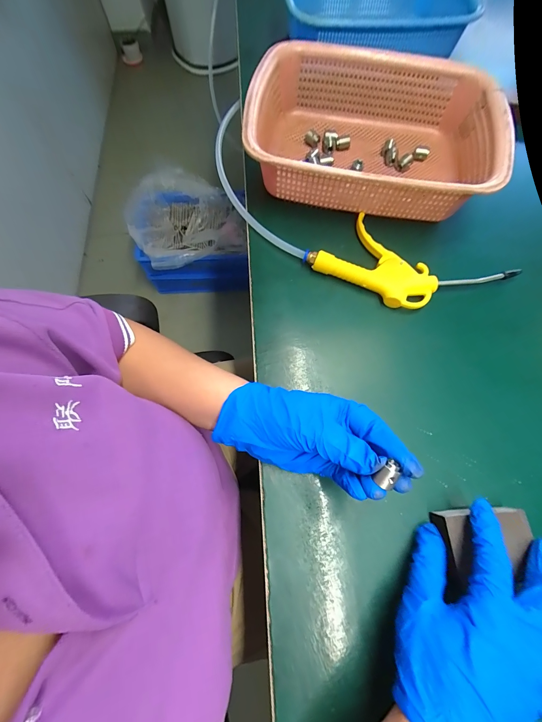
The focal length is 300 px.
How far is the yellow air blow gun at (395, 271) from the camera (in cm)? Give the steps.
Edges: (307, 256), (519, 272)
Real size ≈ 24.6 cm
Size in pixels = √((519 − 307)² + (272 − 256)²) = 213 px
Depth = focal length × real size / size in pixels = 300 × 24.6 / 213 = 34.6 cm
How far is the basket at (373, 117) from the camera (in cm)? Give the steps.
Edges: (242, 115), (514, 151)
Real size ≈ 33.5 cm
Size in pixels = √((514 − 242)² + (151 − 115)²) = 274 px
Depth = focal length × real size / size in pixels = 300 × 33.5 / 274 = 36.7 cm
